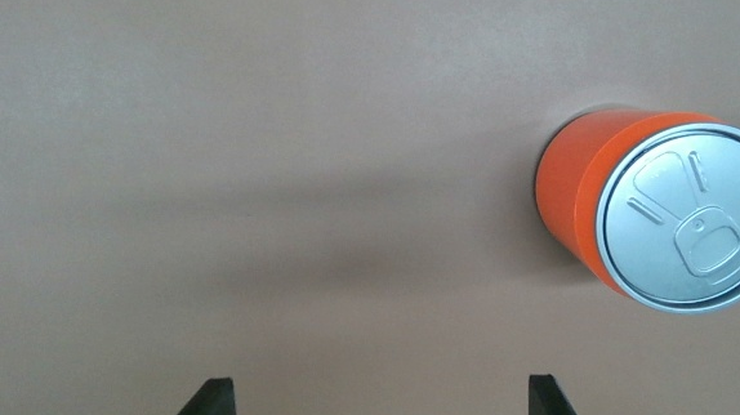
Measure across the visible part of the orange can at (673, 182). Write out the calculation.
Actual size ≈ 16.5 cm
Edge pixels: (624, 294), (703, 114)
Size in pixels = √((703 - 624)² + (294 - 114)²) = 197 px
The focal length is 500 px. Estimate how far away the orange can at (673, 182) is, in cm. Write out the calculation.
Distance = focal length · actual size / size in pixels = 500 · 16.5 / 197 = 41.9 cm
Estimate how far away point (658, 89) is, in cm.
58.5
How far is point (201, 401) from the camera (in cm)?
13.9
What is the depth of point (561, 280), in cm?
64.0
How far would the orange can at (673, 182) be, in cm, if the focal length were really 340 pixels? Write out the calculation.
Distance = focal length · actual size / size in pixels = 340 · 16.5 / 197 = 28.5 cm
